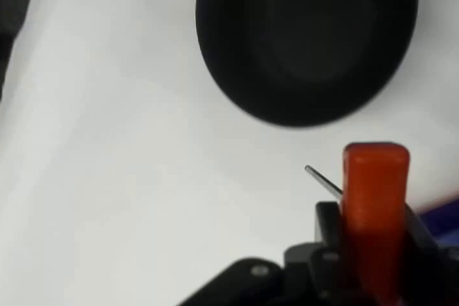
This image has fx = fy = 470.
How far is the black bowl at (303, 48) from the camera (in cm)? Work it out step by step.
Actual span ≈ 16.2 cm
Opposite edges: (204, 57), (402, 57)
Apparent span = 402 - 204 = 198 px
Depth = focal length × actual span / apparent span = 470 × 16.2 / 198 = 38.5 cm
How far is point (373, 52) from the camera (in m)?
0.391
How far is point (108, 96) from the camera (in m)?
0.482
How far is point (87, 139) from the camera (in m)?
0.494
